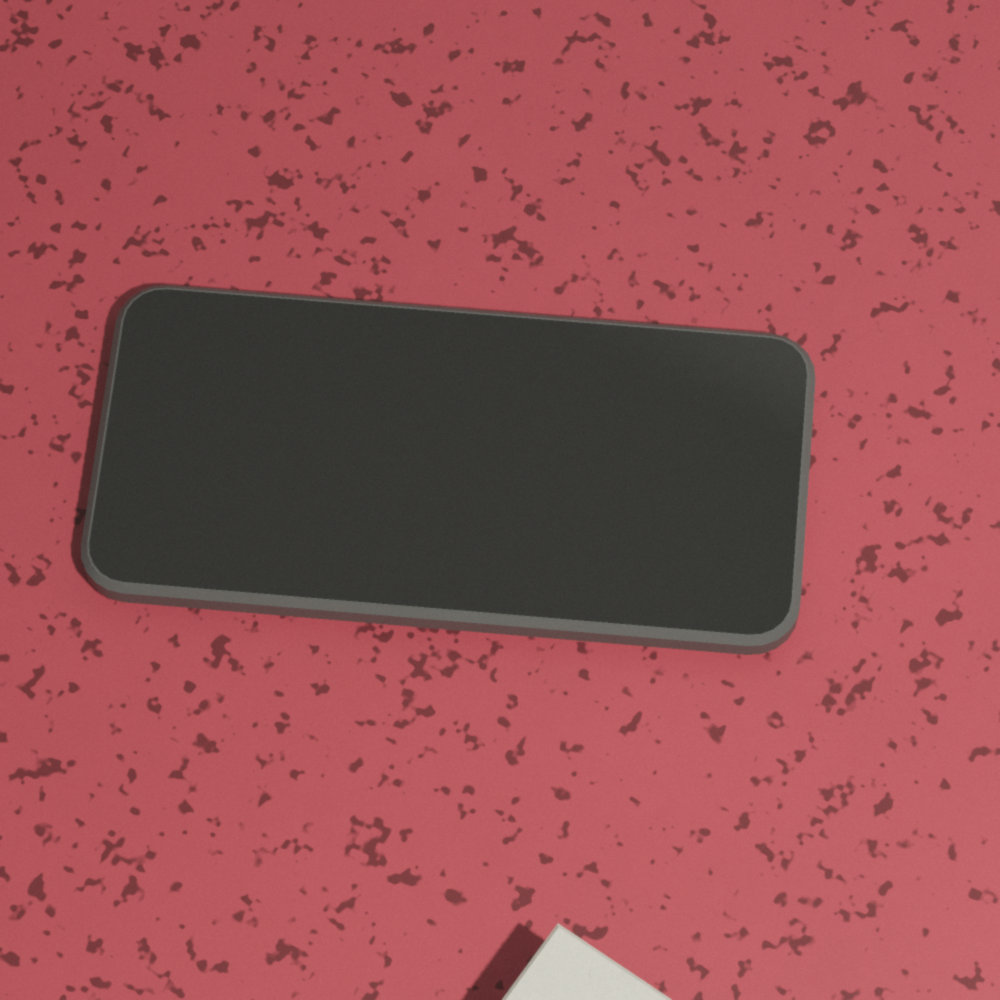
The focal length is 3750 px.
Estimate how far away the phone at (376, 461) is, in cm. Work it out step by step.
Real size ≈ 15.4 cm
Endpoints: (97, 438), (807, 498)
Size in pixels = √((807 − 97)² + (498 − 438)²) = 713 px
Depth = focal length × real size ÷ size in pixels = 3750 × 15.4 ÷ 713 = 81.0 cm
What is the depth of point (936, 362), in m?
0.826
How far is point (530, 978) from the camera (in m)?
0.739
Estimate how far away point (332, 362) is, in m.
0.818
